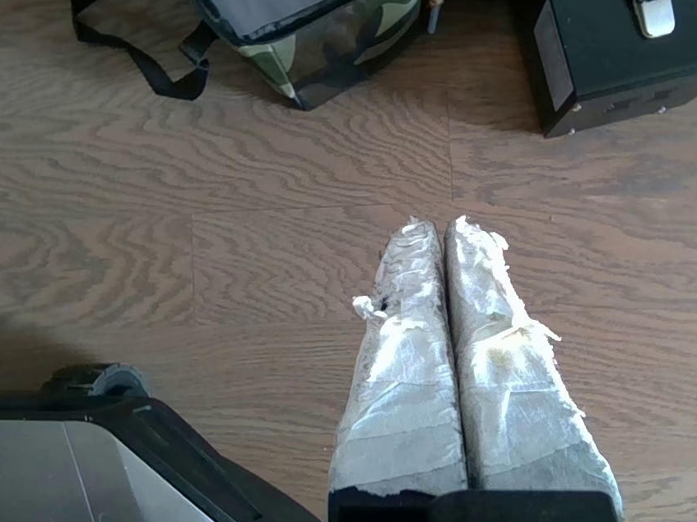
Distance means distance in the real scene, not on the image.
[request] Tell me how far it is between the spot at [118, 196] and the spot at [636, 174]. Roughly is fine.
[reply] Approximately 592 millimeters
[request] Guess how far the spot at [90, 357] is from the lens. Roughly is fine.
[reply] Approximately 637 millimeters
[request] Depth estimate for the spot at [157, 489], please. Roughly is fine.
[reply] Approximately 364 millimeters
[request] how far away is the spot at [65, 58] from the camera in this shot
Roughly is fine.
[reply] Approximately 661 millimeters
[request] How distant is the spot at [90, 357] from the spot at [65, 58]? Roughly is fine.
[reply] Approximately 354 millimeters
[request] Taking 1000 millimeters as the threshold, is the spot at [216, 377] beyond it from the camera? True or false?
[reply] False
[request] How much distance separates the camera from the spot at [165, 211]? Roughly is fine.
[reply] Approximately 635 millimeters
